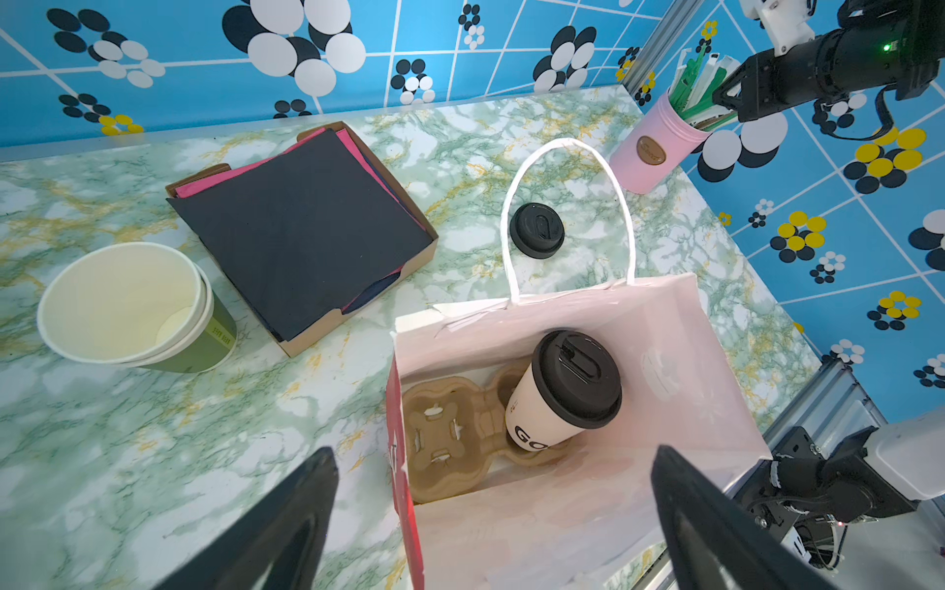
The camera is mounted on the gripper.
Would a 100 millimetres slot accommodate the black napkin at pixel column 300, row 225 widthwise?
No.
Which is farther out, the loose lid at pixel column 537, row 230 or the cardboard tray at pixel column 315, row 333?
It would be the loose lid.
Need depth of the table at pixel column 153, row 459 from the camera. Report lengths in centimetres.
Maybe 26.9 centimetres.
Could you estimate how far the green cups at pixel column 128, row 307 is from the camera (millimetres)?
Close to 264 millimetres.
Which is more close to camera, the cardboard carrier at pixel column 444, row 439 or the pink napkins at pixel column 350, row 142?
Should be the cardboard carrier.
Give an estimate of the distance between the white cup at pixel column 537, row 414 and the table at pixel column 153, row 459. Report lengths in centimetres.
Roughly 31.6 centimetres.
